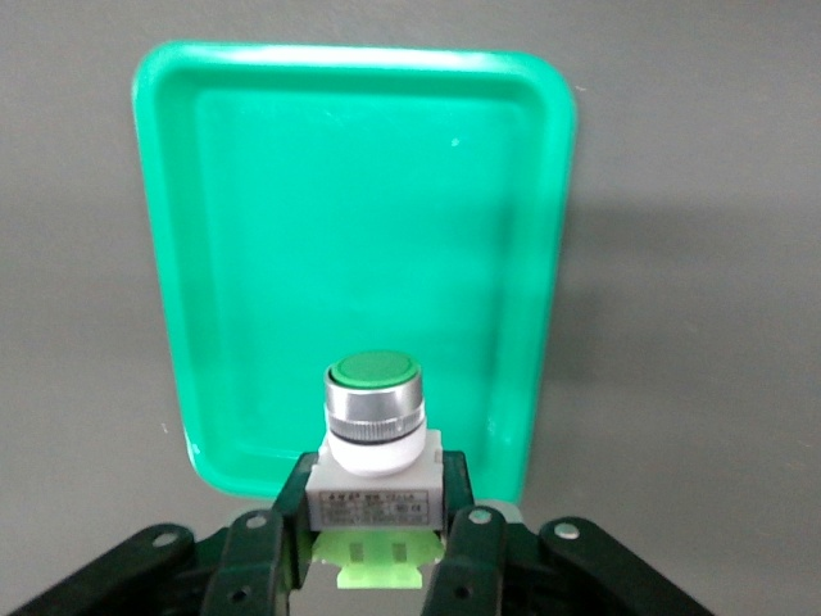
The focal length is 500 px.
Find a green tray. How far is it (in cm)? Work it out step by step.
Position in the image: (352, 199)
Endpoints: (158, 268), (553, 277)
Size in the image = √((553 − 158)² + (277 − 268)²) = 395 px
Actual size ≈ 26.3 cm
Distance from the camera = focal length × actual size / size in the image = 500 × 26.3 / 395 = 33.3 cm
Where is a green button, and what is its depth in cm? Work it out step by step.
Position in the image: (375, 368)
Endpoints: (331, 369), (420, 369)
Size in the image = 420 − 331 = 89 px
Actual size ≈ 2.6 cm
Distance from the camera = focal length × actual size / size in the image = 500 × 2.6 / 89 = 14.6 cm
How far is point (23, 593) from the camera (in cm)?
52.7
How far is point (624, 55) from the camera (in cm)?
28.5
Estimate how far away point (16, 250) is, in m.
0.378
